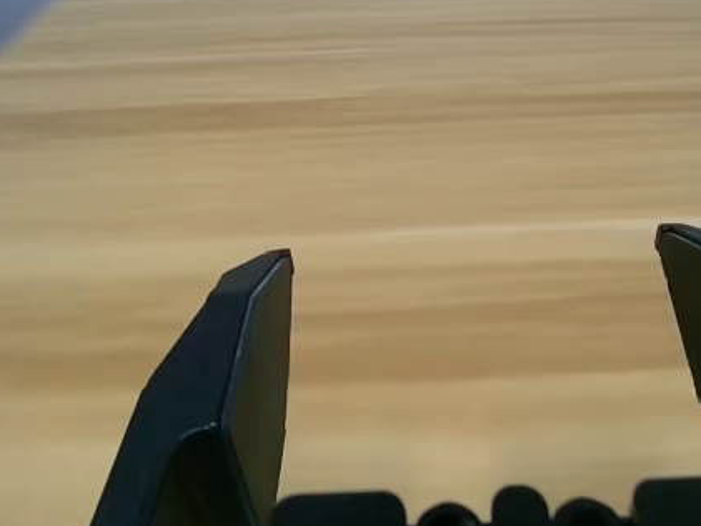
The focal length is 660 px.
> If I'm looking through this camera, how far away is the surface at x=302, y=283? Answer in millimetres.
Approximately 284 mm.
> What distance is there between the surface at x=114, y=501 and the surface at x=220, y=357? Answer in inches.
Around 0.9 in.
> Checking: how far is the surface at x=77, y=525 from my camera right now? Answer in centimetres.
About 21.1 cm.
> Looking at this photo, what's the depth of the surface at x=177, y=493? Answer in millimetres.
It's roughly 77 mm from the lens.
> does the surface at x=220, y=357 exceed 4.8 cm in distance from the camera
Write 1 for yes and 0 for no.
1
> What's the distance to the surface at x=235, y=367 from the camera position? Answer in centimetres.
It's 8.8 cm away.
